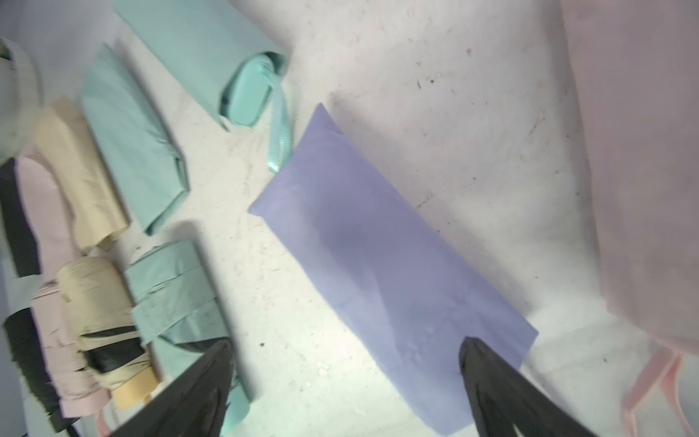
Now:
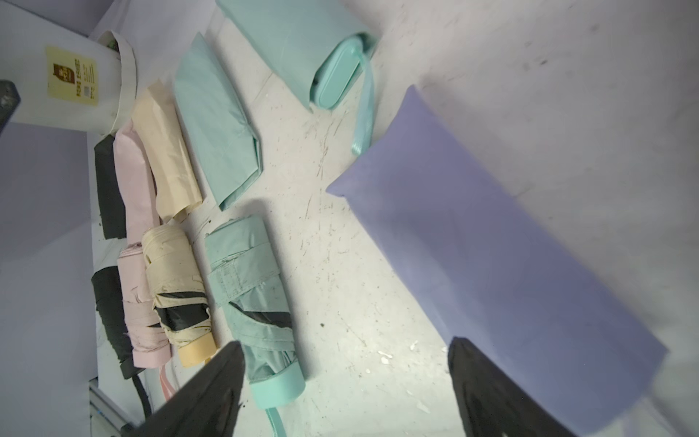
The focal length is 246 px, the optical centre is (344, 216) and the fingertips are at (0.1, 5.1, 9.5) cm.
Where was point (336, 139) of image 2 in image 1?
[260, 156]
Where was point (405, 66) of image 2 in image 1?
[316, 83]
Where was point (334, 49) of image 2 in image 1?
[239, 68]
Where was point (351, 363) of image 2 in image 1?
[292, 378]
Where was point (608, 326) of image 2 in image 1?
[493, 316]
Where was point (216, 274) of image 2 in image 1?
[141, 307]
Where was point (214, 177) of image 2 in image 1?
[137, 200]
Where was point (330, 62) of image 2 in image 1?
[238, 81]
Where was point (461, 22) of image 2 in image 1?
[362, 41]
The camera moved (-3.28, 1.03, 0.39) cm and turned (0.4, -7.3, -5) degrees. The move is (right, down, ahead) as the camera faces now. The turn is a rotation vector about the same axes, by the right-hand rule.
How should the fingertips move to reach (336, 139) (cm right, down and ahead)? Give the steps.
In image 1: (260, 156)
Lens distortion: small
With the camera's turn undone = (260, 156) rotated by (-0.4, 7.3, 5) degrees = (299, 154)
Parallax in x = 299 - 336 = -37 px
Pixels from centre = 299 - 344 = -45 px
Depth = (focal length * move right - pixels from centre * move ahead) / parallax = (246 * (-3.28) - (-45) * 0.39) / (-37) = (-806.88 - (-17.55)) / (-37) = -789.33 / (-37) = 21.3 cm
Right of the camera ~ -0.7 cm
Down from the camera ~ -6.2 cm
Offset = (right, down, depth) - fingertips = (-0.7, -6.2, 21.3) - (0.1, 5.1, 9.5) = (-0.8, -11.3, 11.8) cm
Is that point where the fingertips would close? no
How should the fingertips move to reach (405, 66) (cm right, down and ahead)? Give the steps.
In image 1: (316, 83)
Lens distortion: small
With the camera's turn undone = (316, 83) rotated by (-0.4, 7.3, 5) degrees = (359, 85)
Parallax in x = 359 - 405 = -46 px
Pixels from centre = 359 - 344 = 15 px
Depth = (focal length * move right - pixels from centre * move ahead) / parallax = (246 * (-3.28) - 15 * 0.39) / (-46) = (-806.88 - 5.85) / (-46) = -812.73 / (-46) = 17.7 cm
Right of the camera ~ 4.4 cm
Down from the camera ~ -10.1 cm
Offset = (right, down, depth) - fingertips = (4.4, -10.1, 17.7) - (0.1, 5.1, 9.5) = (4.3, -15.2, 8.2) cm
Is that point where the fingertips would close? no
